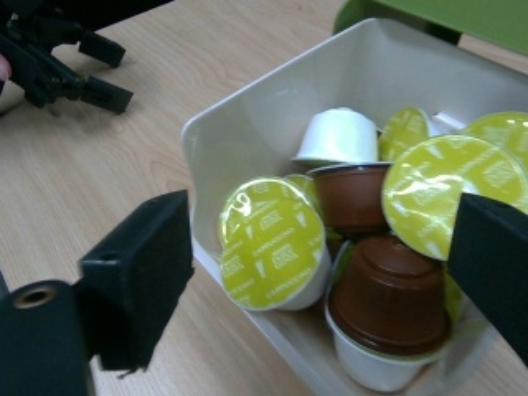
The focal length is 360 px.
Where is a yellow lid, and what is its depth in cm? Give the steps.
Position in the image: (454, 164)
Edges: (389, 224), (512, 157)
Size in pixels = √((512 - 389)² + (224 - 157)²) = 140 px
Physical size ≈ 5.3 cm
Depth = focal length · physical size / size in pixels = 360 · 5.3 / 140 = 13.6 cm
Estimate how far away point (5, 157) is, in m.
0.313
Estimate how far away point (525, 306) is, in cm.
7.0
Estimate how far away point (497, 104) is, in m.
0.178
